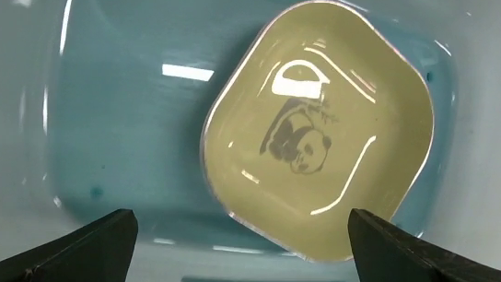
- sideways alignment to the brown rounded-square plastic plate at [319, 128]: 5 cm right
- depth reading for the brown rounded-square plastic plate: 25 cm
